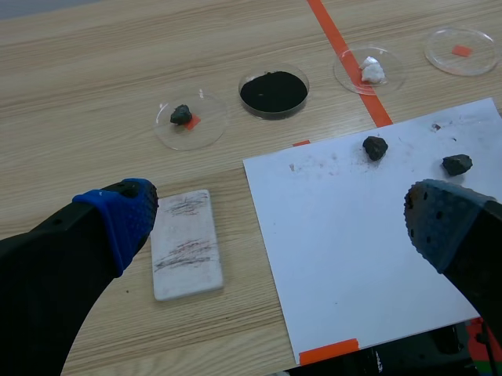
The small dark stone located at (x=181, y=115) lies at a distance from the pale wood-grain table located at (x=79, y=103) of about 156 mm.
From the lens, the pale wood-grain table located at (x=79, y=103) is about 406 mm away.
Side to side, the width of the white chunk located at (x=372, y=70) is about 26 mm.
